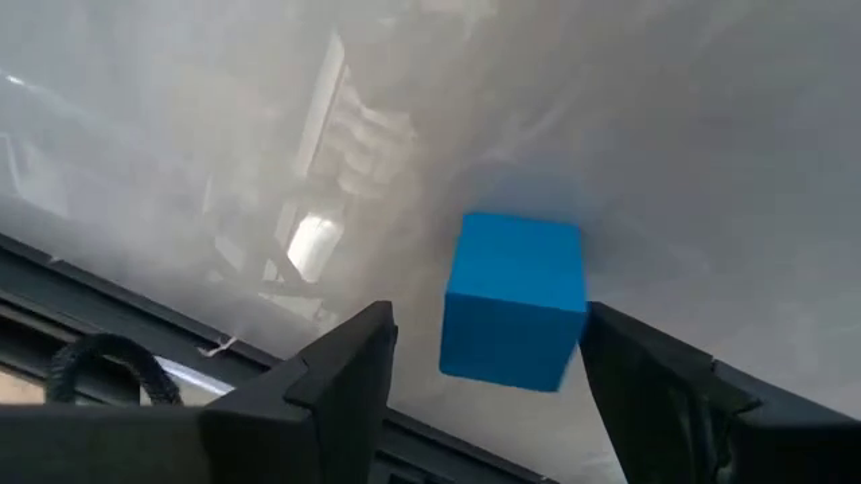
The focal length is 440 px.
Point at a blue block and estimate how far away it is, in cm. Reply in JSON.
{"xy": [513, 301], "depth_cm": 8.7}
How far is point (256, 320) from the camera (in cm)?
15.9
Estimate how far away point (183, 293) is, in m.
0.157
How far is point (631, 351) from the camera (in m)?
0.079
